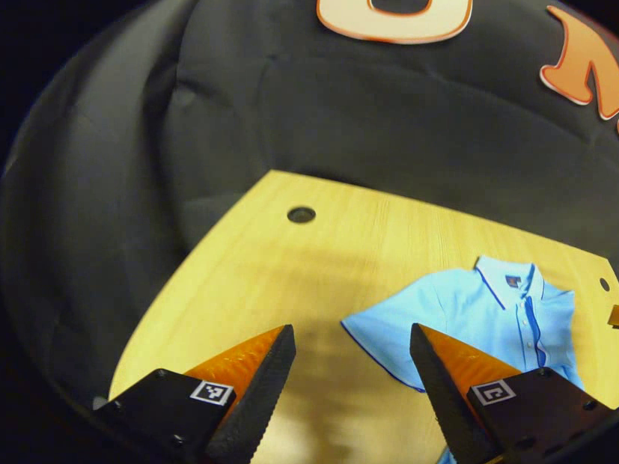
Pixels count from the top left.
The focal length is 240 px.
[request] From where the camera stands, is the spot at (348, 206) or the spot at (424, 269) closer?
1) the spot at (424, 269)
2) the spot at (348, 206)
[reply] 1) the spot at (424, 269)
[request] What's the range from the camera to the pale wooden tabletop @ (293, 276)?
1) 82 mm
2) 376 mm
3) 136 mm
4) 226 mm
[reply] 2) 376 mm
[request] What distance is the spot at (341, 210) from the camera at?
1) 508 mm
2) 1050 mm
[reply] 1) 508 mm
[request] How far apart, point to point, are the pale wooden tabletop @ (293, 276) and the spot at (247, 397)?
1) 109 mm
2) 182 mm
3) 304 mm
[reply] 3) 304 mm
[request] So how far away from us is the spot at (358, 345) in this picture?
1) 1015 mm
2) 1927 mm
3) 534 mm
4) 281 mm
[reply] 4) 281 mm
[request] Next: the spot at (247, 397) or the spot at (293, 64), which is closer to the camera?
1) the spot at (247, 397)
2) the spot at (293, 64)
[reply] 1) the spot at (247, 397)
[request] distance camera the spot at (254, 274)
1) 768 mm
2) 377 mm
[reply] 2) 377 mm
